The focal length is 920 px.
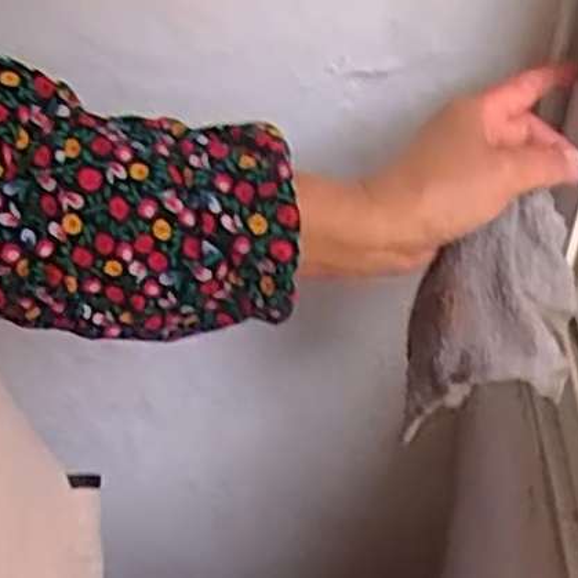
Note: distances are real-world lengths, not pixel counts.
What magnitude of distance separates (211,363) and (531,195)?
377mm

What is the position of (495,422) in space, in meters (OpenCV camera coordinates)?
(0.167, 0.108, 0.746)

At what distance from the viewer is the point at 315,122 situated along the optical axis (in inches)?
20.58

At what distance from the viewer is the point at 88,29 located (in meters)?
0.471

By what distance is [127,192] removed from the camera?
40.1cm

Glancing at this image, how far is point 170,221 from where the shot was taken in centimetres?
40.5

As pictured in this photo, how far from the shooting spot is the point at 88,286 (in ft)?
1.361

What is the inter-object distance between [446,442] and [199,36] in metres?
0.463

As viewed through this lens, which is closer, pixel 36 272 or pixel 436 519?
pixel 36 272

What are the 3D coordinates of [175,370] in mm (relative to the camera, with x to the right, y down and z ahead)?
(-92, 66, 750)

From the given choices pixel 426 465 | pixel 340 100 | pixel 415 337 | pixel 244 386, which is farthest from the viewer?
pixel 426 465

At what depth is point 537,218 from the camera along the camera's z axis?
419mm

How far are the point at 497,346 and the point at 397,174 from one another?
0.091 m

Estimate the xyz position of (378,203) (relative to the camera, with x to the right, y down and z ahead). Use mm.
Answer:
(40, -39, 413)

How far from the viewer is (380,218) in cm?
41.4

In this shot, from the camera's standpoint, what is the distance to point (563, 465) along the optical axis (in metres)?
0.514

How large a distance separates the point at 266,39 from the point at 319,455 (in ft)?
1.532

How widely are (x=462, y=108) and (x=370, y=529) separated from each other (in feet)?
1.996

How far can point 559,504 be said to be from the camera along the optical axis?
520mm

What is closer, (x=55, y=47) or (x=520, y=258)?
(x=520, y=258)

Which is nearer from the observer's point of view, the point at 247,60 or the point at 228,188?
the point at 228,188

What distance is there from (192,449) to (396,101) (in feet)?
1.441

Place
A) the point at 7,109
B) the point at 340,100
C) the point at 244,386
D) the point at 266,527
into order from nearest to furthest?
the point at 7,109, the point at 340,100, the point at 244,386, the point at 266,527
